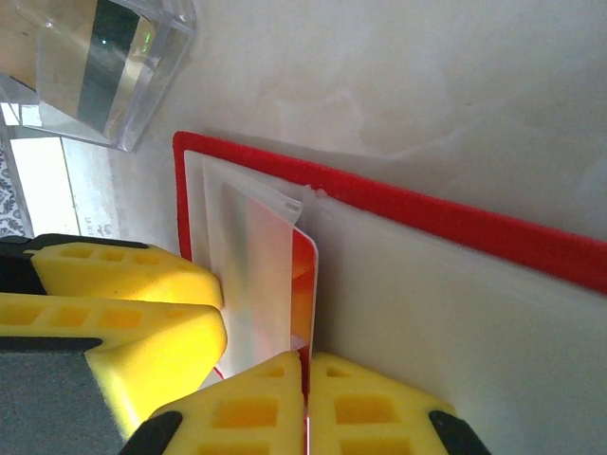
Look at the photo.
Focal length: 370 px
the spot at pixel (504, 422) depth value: 6.1 cm
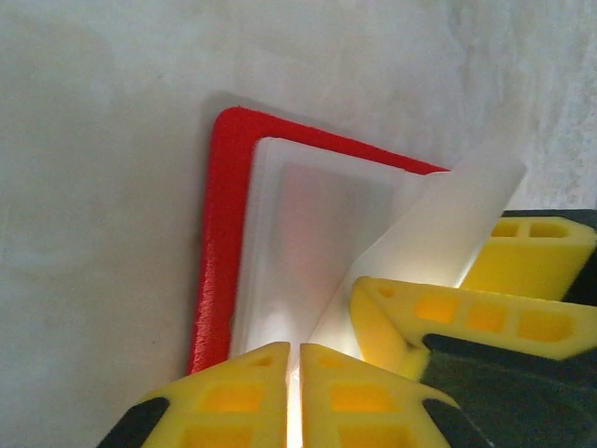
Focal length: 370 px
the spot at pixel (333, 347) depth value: 12.5 cm
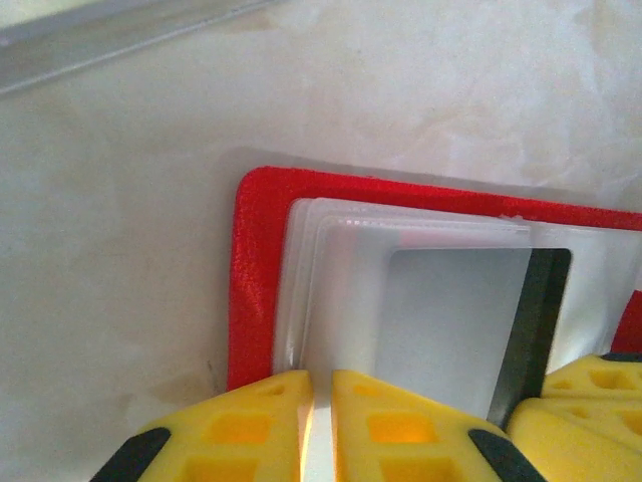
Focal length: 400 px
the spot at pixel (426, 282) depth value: 10.0 cm
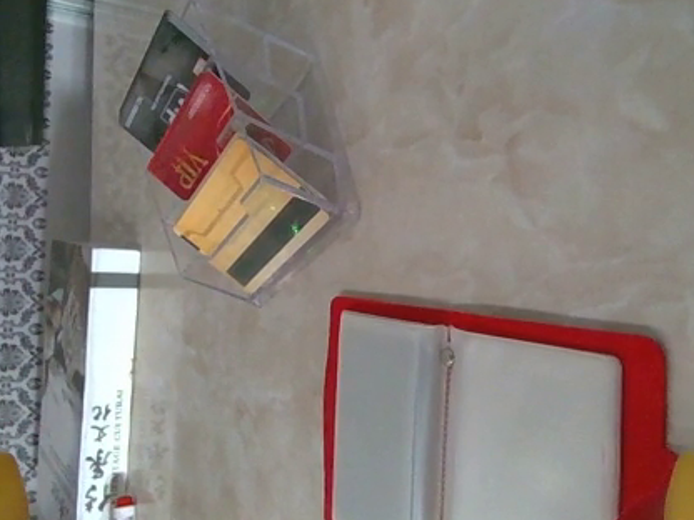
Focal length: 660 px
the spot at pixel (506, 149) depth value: 22.5 cm
